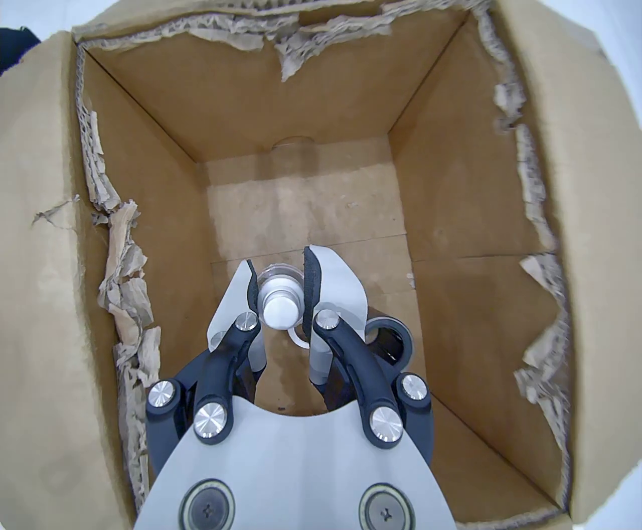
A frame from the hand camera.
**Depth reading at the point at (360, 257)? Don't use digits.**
two hundred sixty-five millimetres

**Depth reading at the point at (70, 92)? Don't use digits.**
one hundred ten millimetres

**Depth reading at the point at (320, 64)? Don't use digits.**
one hundred forty-seven millimetres

